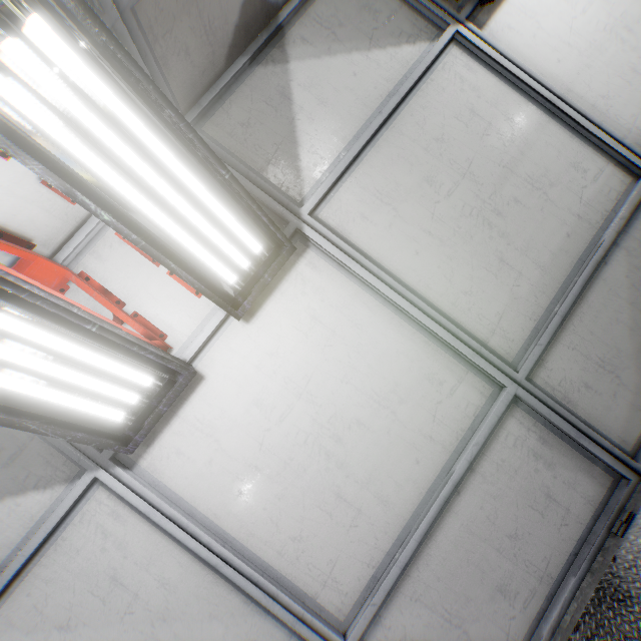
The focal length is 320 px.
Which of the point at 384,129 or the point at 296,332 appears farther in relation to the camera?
the point at 384,129

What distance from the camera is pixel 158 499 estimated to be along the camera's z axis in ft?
6.40

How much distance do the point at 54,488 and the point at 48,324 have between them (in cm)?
121

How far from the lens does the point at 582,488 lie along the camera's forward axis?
7.23 ft

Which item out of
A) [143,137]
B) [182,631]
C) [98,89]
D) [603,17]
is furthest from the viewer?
[603,17]

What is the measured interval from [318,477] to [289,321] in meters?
1.04

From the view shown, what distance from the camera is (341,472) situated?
6.88ft

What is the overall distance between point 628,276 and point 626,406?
3.12 feet

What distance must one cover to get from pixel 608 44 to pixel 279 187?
9.66 feet

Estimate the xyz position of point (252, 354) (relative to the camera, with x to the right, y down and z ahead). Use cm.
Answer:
(-45, 22, 214)

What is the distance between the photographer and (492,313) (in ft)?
7.50

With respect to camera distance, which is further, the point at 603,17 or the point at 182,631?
the point at 603,17

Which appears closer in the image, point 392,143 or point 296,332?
point 296,332

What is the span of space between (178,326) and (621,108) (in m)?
3.77

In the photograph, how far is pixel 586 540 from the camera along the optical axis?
7.11ft

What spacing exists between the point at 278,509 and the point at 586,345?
2.43 m

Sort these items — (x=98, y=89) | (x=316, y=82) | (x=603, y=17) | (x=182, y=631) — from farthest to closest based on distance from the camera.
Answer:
(x=603, y=17), (x=316, y=82), (x=182, y=631), (x=98, y=89)

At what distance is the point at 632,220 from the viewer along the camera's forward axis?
245 cm

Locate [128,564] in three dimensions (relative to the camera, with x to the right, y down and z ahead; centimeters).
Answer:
(-117, 148, 195)

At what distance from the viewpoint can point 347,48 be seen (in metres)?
2.42

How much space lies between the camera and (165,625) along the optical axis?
1932mm

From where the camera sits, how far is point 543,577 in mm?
2121

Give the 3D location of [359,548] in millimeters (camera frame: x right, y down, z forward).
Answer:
(247, 1462, 2057)
